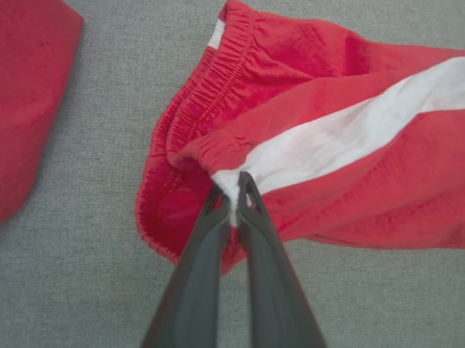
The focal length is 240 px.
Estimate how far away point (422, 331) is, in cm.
16.7
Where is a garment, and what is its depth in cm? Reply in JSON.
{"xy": [376, 131], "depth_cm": 12.2}
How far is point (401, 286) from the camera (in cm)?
16.4
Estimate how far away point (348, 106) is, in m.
0.133
